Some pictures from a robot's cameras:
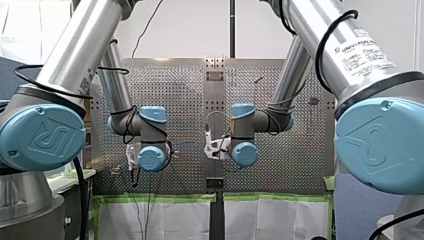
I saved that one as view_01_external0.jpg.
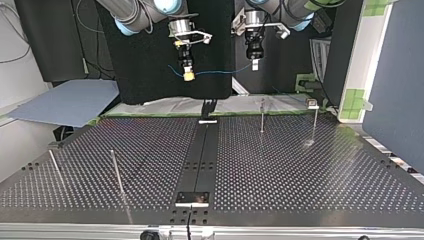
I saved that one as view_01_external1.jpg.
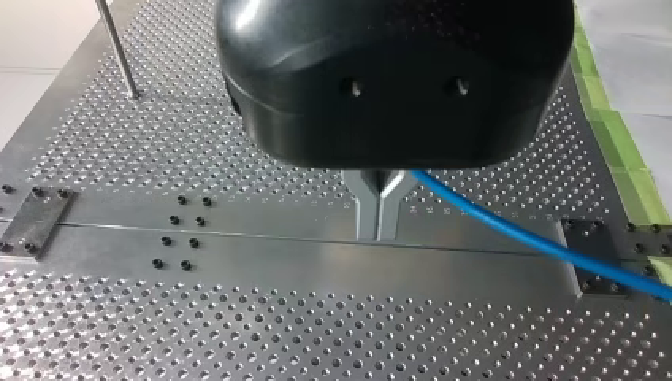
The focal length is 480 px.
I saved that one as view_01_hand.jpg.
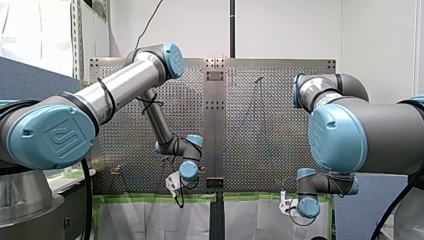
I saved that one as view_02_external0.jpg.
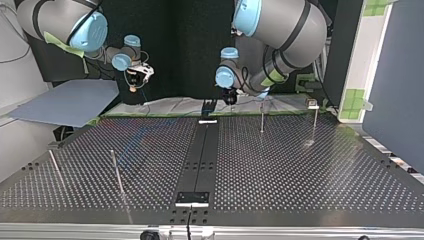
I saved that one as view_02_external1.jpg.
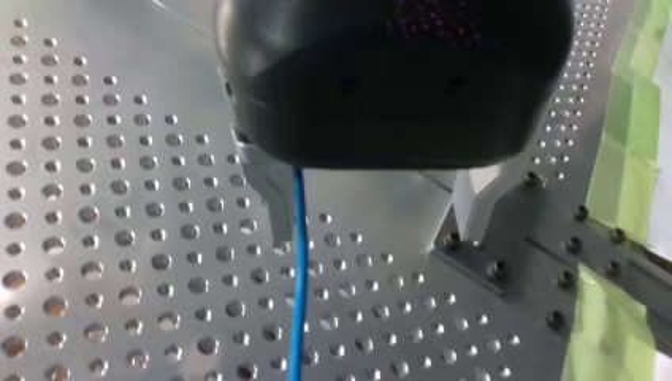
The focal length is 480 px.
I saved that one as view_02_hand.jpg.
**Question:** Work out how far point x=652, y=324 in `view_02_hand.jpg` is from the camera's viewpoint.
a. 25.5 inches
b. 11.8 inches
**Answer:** b

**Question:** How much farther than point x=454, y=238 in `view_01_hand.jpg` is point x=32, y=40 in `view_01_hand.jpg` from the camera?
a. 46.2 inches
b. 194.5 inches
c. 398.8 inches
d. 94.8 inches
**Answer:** a

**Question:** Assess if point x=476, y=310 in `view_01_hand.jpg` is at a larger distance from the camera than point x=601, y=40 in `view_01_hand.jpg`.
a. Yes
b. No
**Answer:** b

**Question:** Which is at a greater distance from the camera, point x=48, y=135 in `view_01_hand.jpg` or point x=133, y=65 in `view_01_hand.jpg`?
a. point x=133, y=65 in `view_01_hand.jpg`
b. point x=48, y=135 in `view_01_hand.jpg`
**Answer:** a

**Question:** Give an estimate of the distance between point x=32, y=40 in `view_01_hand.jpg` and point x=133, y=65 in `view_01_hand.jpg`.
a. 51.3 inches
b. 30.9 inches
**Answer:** a

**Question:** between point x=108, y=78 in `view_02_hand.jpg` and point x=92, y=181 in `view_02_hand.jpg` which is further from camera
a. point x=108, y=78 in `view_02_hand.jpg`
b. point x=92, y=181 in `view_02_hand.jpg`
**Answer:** a

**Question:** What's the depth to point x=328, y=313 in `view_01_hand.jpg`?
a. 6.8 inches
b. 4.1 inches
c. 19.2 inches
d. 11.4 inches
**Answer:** c

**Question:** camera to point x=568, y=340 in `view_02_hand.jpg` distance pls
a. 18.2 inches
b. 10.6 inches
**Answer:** b

